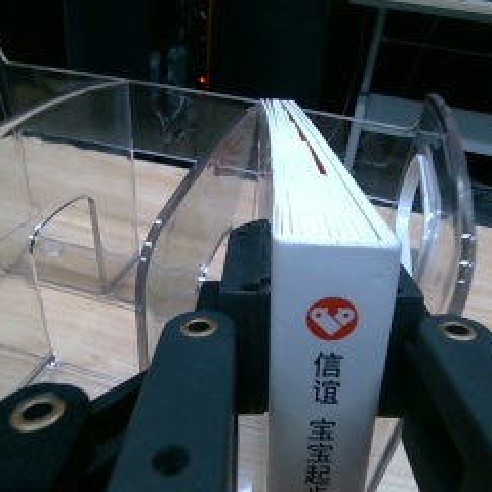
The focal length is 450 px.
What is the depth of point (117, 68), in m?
1.394
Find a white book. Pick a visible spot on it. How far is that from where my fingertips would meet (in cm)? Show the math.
Where the fingertips would meet: pixel (301, 271), depth ≈ 11.2 cm
White book: pixel (335, 240), depth ≈ 6.5 cm
Ahead = object depth − fingertip depth = 6.5 − 11.2 = -4.7 cm
Right of the fingertips ≈ 0.1 cm
Down from the fingertips ≈ -0.7 cm
Distance = √(ahead² + right² + down²) = √((-4.7)² + 0.1² + (-0.7)²) = 4.8 cm
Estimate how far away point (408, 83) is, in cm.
160.0
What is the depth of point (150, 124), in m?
0.250
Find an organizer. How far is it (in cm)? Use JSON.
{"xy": [21, 261], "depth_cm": 19.3}
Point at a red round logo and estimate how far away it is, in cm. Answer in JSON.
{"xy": [331, 316], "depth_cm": 6.9}
